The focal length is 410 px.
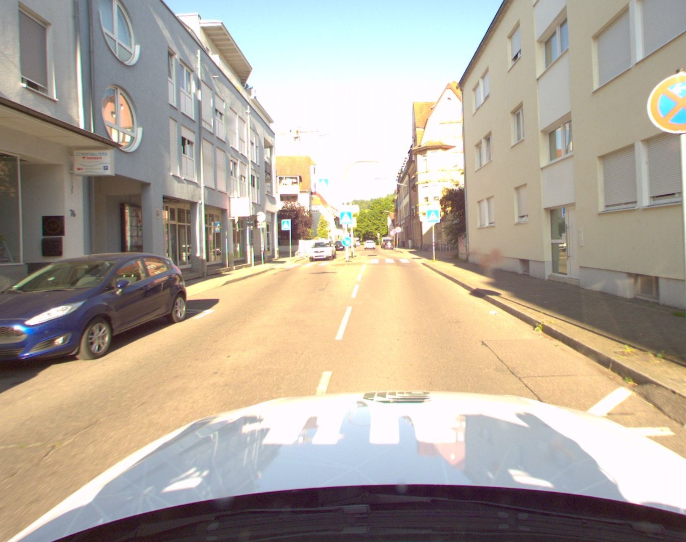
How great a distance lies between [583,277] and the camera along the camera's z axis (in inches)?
378

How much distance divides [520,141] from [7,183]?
14.5 meters

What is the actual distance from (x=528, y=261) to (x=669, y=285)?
22.5 ft

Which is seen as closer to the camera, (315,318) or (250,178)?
(315,318)

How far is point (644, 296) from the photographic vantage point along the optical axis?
759cm

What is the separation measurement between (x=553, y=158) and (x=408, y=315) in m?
7.66

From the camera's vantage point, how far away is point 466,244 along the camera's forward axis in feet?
75.2

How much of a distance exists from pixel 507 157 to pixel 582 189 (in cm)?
576

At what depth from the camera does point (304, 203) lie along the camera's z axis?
65.4m

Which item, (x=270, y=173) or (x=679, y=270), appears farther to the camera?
(x=270, y=173)

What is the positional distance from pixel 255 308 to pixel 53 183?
6.01 meters

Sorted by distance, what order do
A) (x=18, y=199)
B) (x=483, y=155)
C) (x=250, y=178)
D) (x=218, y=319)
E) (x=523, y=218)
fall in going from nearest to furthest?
1. (x=218, y=319)
2. (x=18, y=199)
3. (x=523, y=218)
4. (x=483, y=155)
5. (x=250, y=178)

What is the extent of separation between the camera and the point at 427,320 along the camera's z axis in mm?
7488

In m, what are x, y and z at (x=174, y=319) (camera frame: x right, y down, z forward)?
(-3.39, 0.94, 8.96)

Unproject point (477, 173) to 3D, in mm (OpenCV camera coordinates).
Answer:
(6574, -4628, 18864)

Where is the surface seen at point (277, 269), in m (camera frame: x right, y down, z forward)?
(-3.77, -0.15, 25.18)

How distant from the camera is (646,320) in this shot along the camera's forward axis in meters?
5.87

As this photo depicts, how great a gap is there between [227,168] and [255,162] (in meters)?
6.16

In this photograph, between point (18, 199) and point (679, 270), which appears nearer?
point (679, 270)

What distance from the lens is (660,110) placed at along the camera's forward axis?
12.4 ft

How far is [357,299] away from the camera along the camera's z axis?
1033cm

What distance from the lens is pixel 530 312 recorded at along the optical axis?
7129mm

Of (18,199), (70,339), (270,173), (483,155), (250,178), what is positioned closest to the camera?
(70,339)
